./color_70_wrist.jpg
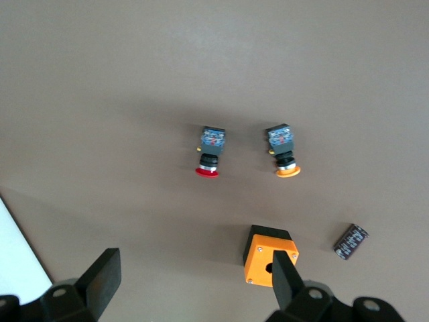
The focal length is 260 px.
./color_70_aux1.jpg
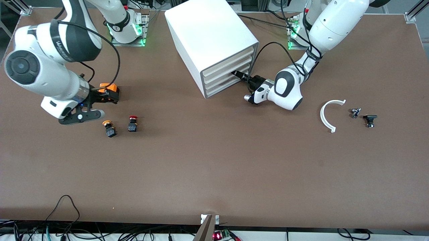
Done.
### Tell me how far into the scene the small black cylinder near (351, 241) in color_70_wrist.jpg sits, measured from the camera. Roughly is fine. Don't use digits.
Eighteen inches.

